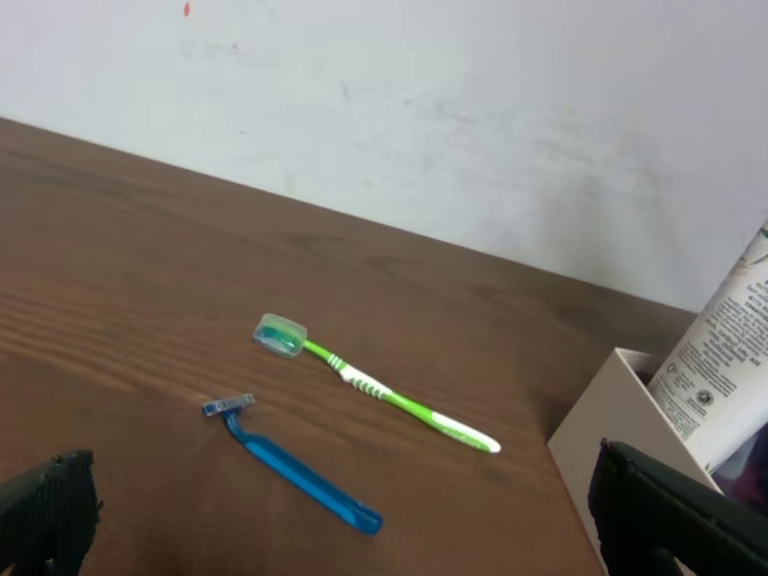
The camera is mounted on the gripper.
Before approaching the blue razor, the arm must first move 0.8 cm to the right and 15.4 cm down.
Projected onto the approach axis, the distance from the fingertips to the white tube comes to 13.2 cm.
For alignment with the green toothbrush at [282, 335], the direction of travel is left.
Aligning the TCP with the white tube requires a shift to the right.
The blue razor lies ahead of the gripper tips, along the gripper axis, by 12.7 cm.
